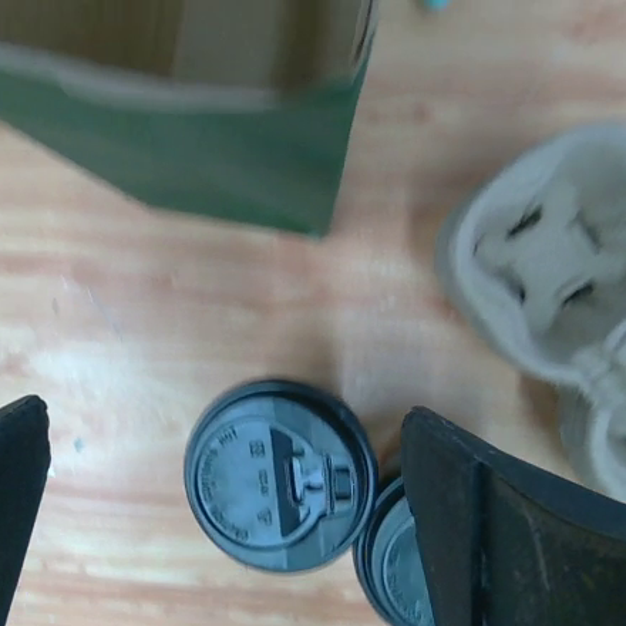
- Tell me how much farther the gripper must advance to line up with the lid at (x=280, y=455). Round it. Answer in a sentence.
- Along where the gripper points, the separation between its tips and the lid at (x=280, y=455) is 5 cm.
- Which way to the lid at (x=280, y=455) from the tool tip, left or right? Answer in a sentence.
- To line up with the lid at (x=280, y=455), the gripper must shift right.
